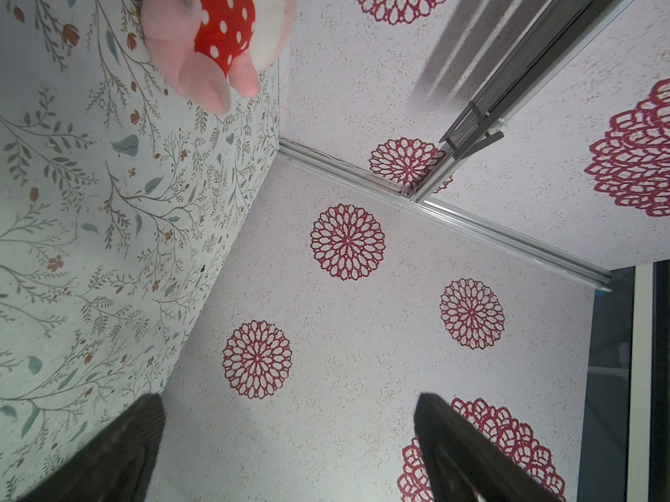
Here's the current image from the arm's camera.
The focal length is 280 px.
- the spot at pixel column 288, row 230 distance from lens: 0.773 m
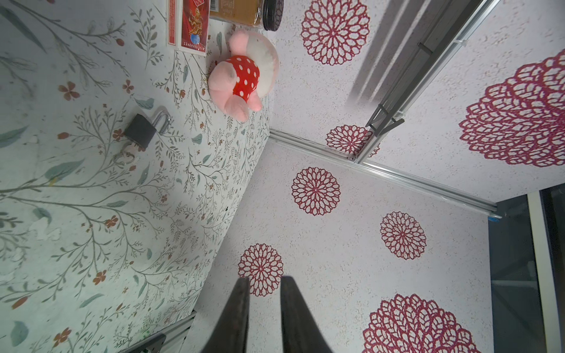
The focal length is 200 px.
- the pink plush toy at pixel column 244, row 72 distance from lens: 0.339 m
